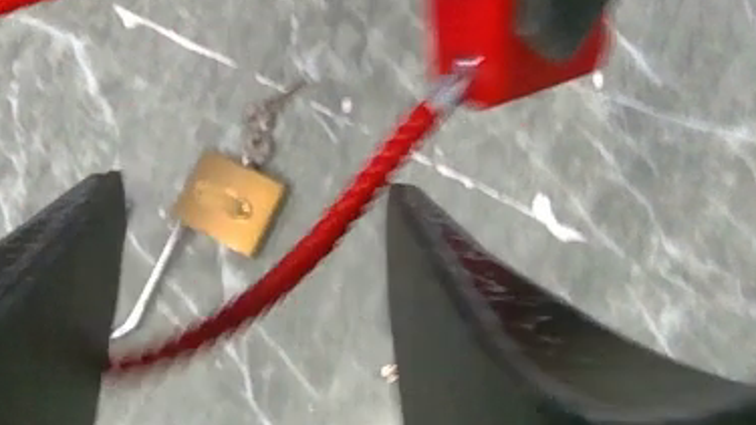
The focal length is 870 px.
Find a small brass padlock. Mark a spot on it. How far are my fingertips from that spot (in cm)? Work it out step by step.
Where the fingertips would meet: at (256, 198), depth ≈ 14.9 cm
Small brass padlock: at (232, 196), depth ≈ 50.1 cm
Ahead = object depth - fingertip depth = 50.1 - 14.9 = 35.2 cm
Right of the fingertips ≈ -2.8 cm
Down from the fingertips ≈ 4.0 cm
Straight-line distance = √(ahead² + right² + down²) = √(35.2² + (-2.8)² + 4.0²) = 35.5 cm
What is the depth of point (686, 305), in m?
0.436
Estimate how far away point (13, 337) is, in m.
0.087
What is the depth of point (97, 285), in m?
0.124
